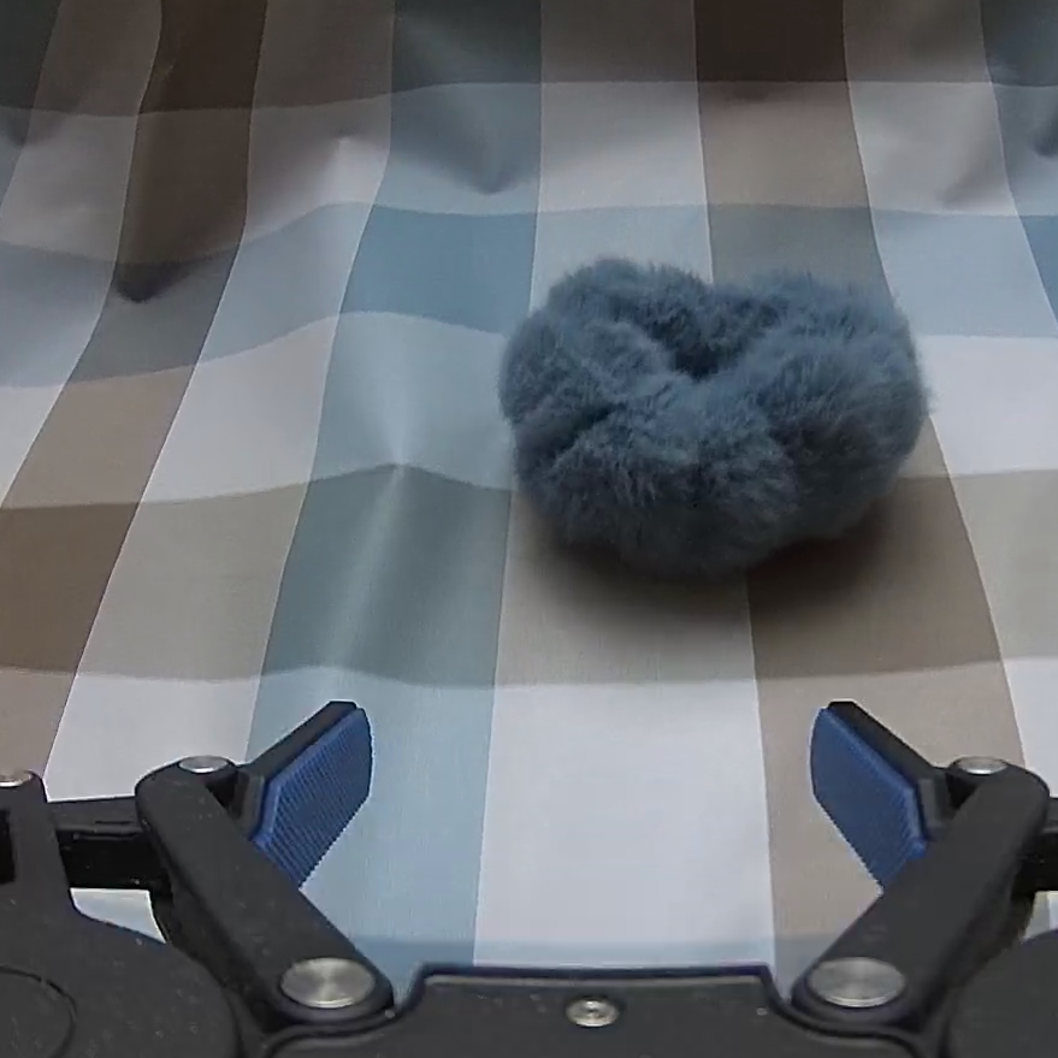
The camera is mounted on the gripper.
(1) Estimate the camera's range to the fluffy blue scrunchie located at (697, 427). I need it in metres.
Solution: 0.207 m
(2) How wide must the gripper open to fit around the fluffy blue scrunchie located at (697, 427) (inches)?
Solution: 4.0 in
